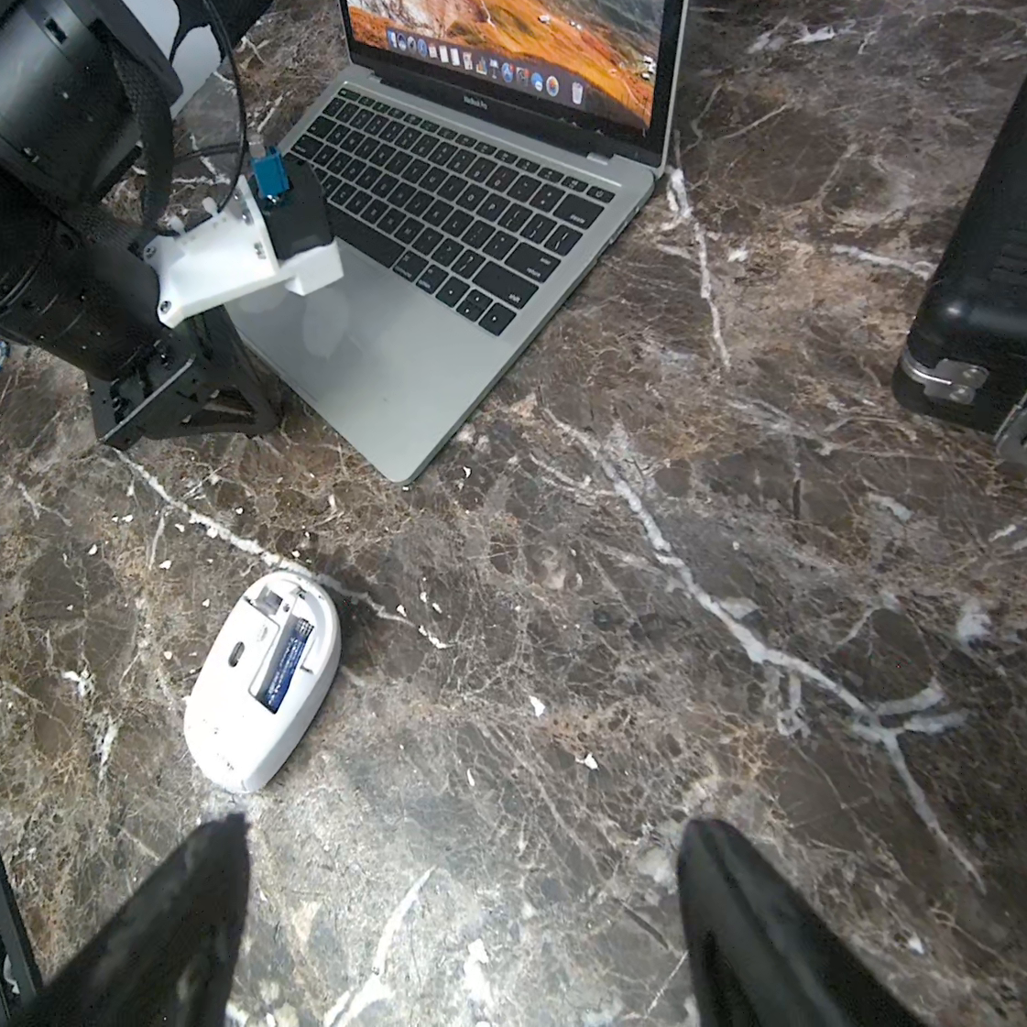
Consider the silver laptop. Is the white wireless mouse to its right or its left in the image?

left

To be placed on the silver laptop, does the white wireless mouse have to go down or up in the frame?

up

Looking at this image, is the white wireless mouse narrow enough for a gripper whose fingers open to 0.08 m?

yes

